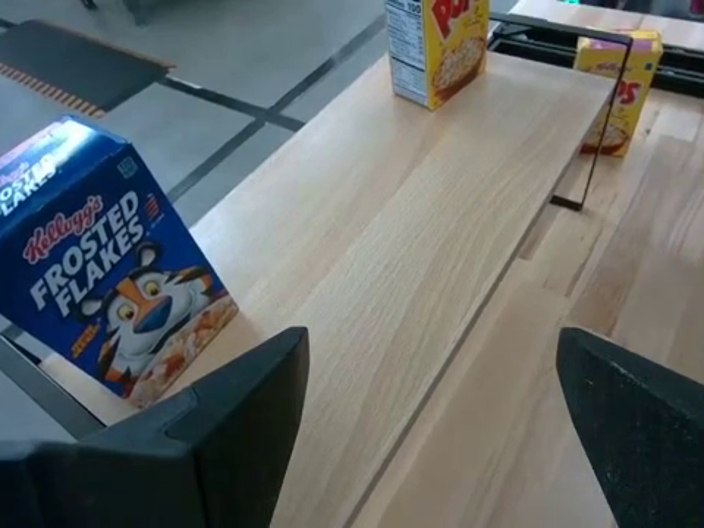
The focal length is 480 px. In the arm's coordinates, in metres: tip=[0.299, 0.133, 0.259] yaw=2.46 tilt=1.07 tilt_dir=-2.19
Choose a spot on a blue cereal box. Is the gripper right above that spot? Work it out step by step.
Blue cereal box: at (56, 233)
Spot straight below the gripper: below the picture
Error right in the picture ≈ -0.136 m
Error up in the picture ≈ 0.064 m
Picture right, in the arm's axes = (cos(yaw), sin(yaw)) = (cos(2.46), sin(2.46)) = (-0.777, 0.630)
Picture up, in the arm's axes = (-sin(yaw), cos(yaw)) = (-0.630, -0.777)
Move = error right · picture right + error up · picture up = -0.136 · (-0.777, 0.630) + 0.064 · (-0.630, -0.777) = (0.065, -0.135) m
New position = tip + move = (0.299, 0.133) + (0.065, -0.135) = (0.364, -0.002) m
Distance to move = √(0.065² + (-0.135)²) = 0.150 m
Lined up (within 0.02 m)? 0.150 ≥ 0.02, so no
